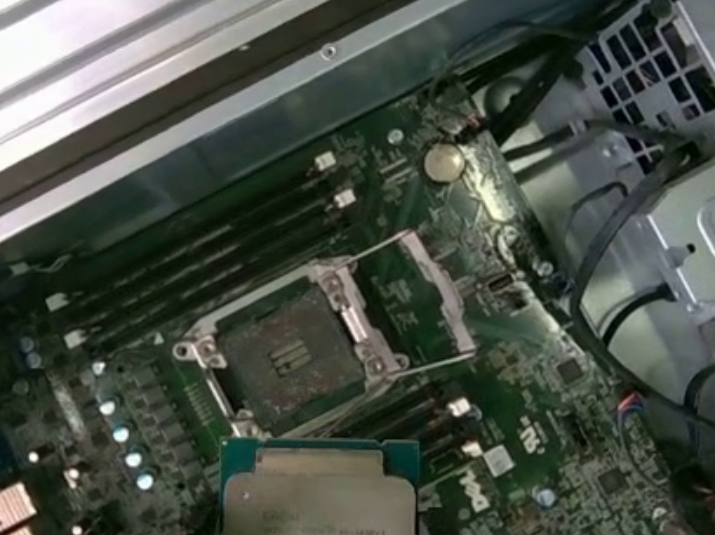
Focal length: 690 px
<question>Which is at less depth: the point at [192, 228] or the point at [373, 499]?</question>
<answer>The point at [373, 499] is nearer.</answer>
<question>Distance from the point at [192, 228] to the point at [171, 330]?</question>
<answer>About 5.3 cm.</answer>
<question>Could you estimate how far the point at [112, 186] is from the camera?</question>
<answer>The camera is 19.8 cm from the point at [112, 186].</answer>
